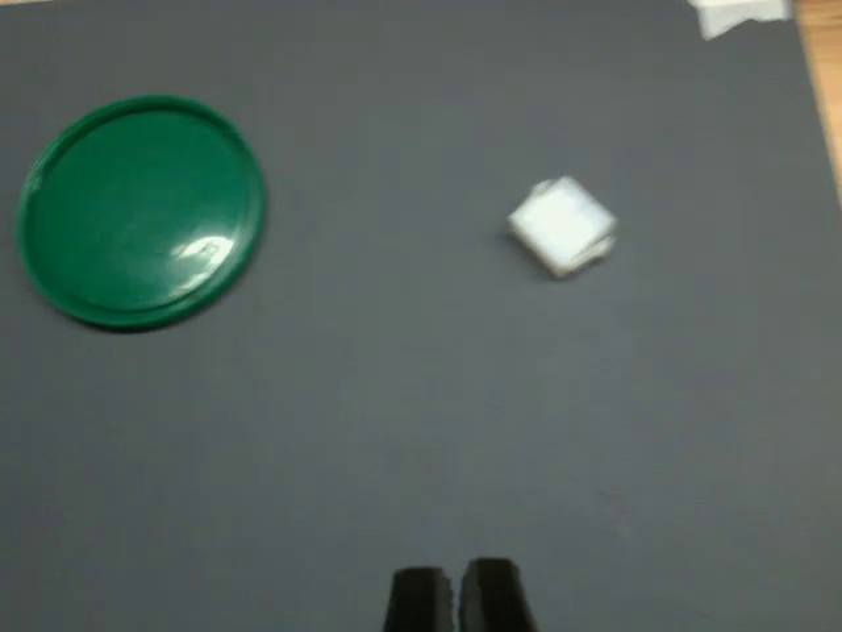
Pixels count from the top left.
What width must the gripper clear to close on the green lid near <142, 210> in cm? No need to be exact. 9
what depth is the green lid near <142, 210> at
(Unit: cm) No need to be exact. 29
